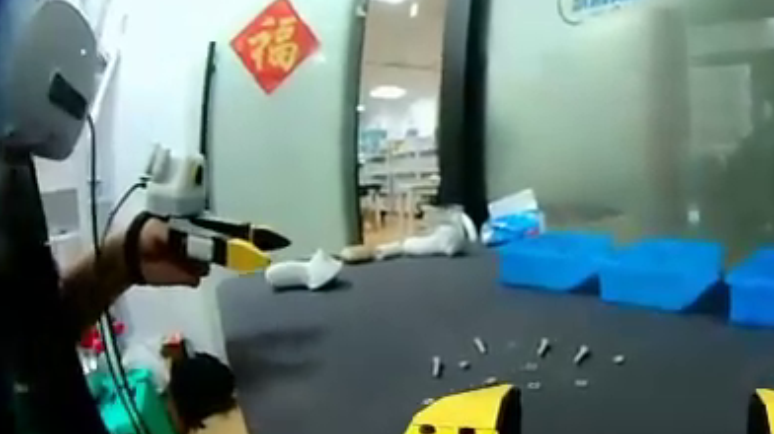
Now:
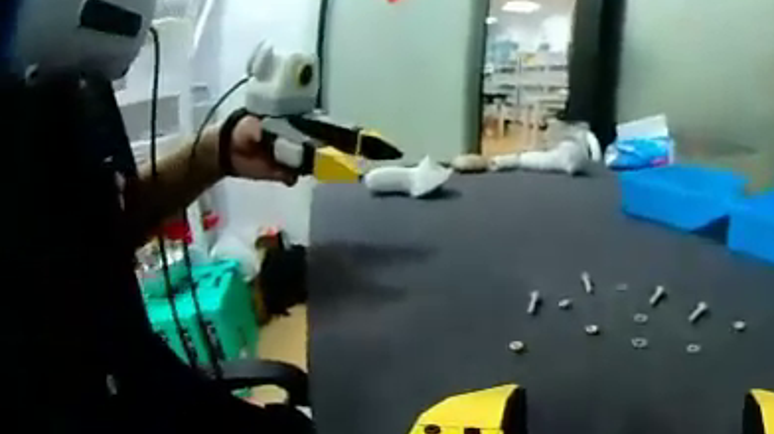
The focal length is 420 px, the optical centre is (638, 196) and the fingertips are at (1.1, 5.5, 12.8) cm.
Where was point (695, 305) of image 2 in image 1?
[578, 349]
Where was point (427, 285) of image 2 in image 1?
[339, 362]
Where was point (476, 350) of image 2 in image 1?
[394, 412]
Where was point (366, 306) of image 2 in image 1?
[288, 386]
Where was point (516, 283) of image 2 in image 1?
[418, 351]
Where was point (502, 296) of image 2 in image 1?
[408, 364]
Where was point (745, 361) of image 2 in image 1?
[630, 387]
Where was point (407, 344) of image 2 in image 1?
[332, 415]
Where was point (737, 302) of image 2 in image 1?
[614, 343]
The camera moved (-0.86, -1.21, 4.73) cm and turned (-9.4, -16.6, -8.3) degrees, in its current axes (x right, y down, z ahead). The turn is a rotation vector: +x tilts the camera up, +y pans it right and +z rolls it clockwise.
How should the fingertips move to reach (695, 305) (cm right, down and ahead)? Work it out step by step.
Match in image 1: (578, 349)
Lens distortion: too large to triangulate
Depth ≈ 33.4 cm
Right of the camera ≈ 4.7 cm
Down from the camera ≈ 8.9 cm
Offset = (right, down, depth) − fingertips = (4.7, 8.9, 33.4) − (1.1, 5.5, 12.8) = (3.6, 3.4, 20.6) cm
If I closed now, would that point be between the fingertips? no
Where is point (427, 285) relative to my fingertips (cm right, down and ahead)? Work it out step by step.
Match in image 1: (339, 362)
Lens distortion: too large to triangulate
Depth ≈ 31.5 cm
Right of the camera ≈ -17.8 cm
Down from the camera ≈ 7.5 cm
Offset = (right, down, depth) − fingertips = (-17.8, 7.5, 31.5) − (1.1, 5.5, 12.8) = (-18.9, 2.0, 18.7) cm
If I closed now, would that point be between the fingertips? no
